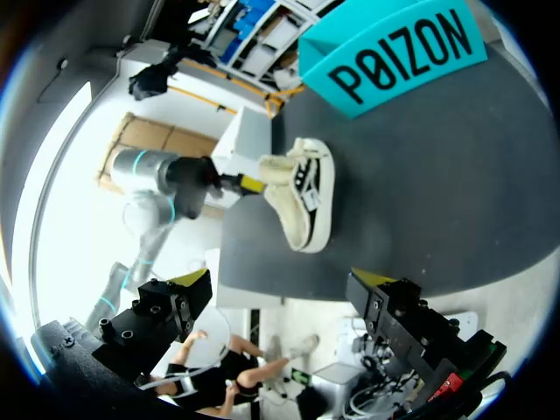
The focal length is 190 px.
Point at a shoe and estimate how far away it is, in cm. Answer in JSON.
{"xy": [298, 178], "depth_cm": 33.1}
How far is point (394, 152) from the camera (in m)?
0.266
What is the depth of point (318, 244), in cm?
33.5
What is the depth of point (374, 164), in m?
0.297
